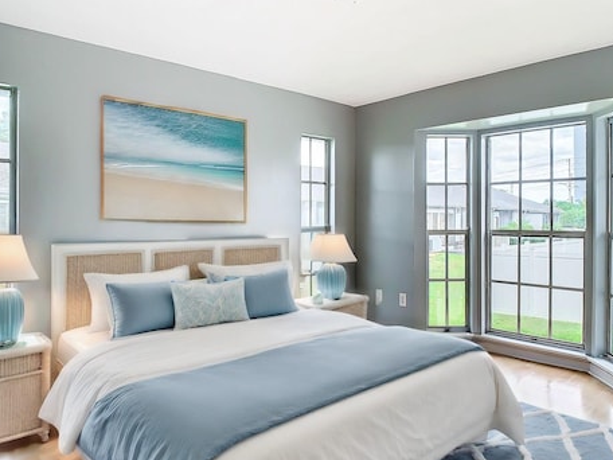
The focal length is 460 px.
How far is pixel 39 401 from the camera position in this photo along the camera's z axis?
2753 mm

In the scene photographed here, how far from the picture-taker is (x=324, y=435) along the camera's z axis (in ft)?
5.71

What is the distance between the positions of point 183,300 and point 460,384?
1.74 meters

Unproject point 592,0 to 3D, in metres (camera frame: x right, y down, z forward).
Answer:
(1.64, -1.32, 2.62)

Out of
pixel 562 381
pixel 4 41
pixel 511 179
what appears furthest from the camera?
pixel 511 179

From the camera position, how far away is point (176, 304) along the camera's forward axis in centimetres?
299

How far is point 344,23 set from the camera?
2.95 metres

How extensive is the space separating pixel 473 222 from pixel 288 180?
6.21 ft

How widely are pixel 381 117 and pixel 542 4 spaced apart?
2305mm

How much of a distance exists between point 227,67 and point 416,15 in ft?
5.48

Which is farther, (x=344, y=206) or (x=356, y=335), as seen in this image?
(x=344, y=206)

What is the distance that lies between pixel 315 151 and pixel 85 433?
3443mm

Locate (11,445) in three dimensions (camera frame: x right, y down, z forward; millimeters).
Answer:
(-1706, 1251, 2733)

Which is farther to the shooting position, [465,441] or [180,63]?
[180,63]

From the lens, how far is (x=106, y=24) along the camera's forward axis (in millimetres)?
3012

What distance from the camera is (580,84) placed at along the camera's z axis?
347 centimetres

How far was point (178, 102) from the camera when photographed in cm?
378

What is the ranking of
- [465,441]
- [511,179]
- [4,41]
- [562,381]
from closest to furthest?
[465,441], [4,41], [562,381], [511,179]

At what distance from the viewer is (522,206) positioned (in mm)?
4327

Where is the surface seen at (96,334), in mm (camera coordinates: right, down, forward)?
(-1354, 673, 3033)

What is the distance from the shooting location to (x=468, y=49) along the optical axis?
3.40m

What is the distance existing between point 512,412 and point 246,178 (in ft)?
9.15

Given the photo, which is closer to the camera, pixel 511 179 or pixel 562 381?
pixel 562 381
